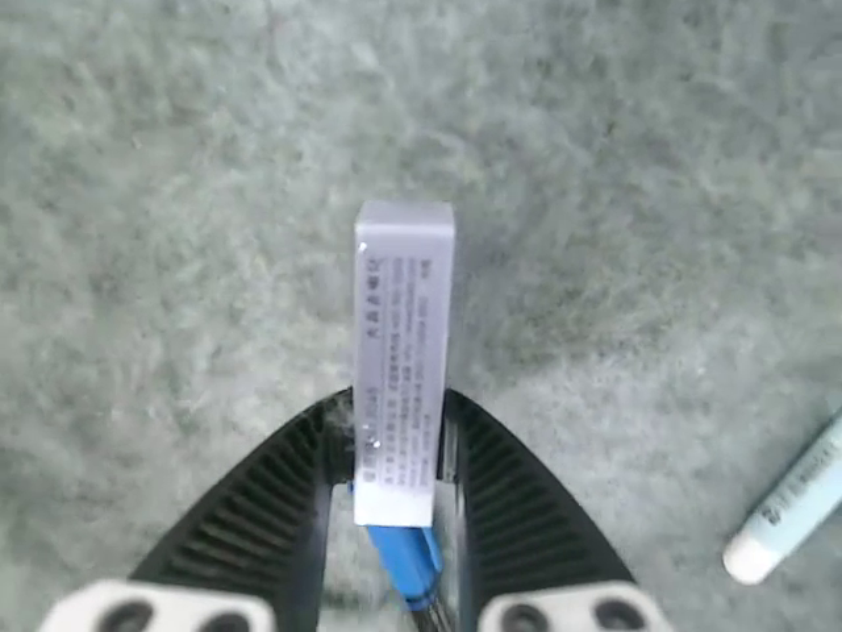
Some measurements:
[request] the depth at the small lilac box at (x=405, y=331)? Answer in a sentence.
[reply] It's 106 millimeters away.
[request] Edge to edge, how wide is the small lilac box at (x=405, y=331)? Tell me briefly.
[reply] 17 millimeters, roughly.
